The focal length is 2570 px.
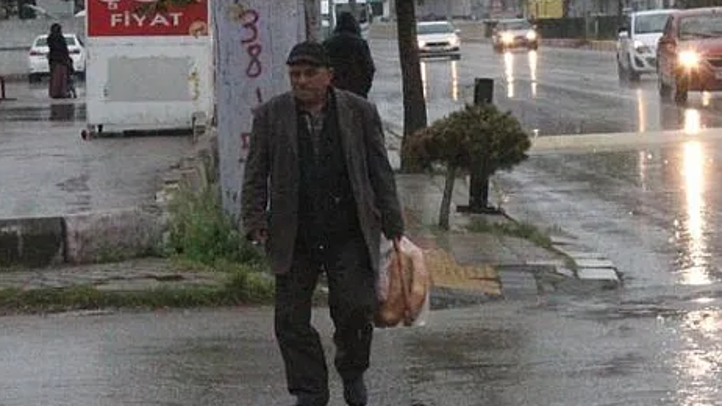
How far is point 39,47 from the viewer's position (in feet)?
239

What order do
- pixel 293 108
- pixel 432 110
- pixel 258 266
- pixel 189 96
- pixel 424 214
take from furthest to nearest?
pixel 432 110 > pixel 189 96 > pixel 424 214 > pixel 258 266 > pixel 293 108

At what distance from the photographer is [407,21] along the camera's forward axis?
1144 inches

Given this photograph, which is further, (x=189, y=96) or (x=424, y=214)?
(x=189, y=96)

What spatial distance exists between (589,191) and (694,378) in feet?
42.9

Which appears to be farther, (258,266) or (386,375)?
(258,266)

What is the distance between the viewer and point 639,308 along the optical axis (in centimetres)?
1522

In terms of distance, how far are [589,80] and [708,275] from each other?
4097 centimetres

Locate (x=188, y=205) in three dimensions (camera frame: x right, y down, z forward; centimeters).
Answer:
(-120, 2, 1796)

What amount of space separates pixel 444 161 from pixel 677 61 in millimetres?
22627

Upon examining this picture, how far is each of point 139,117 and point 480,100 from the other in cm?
1190

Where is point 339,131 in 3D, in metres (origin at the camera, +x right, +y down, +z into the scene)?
(-0.09, -0.30, 10.89)

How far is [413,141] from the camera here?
20878 mm

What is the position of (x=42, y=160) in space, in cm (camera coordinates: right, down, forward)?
(-372, -51, 3034)

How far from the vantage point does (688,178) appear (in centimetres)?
2575

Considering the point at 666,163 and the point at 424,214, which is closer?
the point at 424,214

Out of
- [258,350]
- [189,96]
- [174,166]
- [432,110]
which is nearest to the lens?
[258,350]

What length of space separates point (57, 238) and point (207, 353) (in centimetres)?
408

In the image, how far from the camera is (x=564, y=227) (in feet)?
69.6

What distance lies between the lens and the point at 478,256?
18.0m

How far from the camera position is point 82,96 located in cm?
5935

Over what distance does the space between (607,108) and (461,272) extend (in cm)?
2611

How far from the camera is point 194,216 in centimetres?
1758
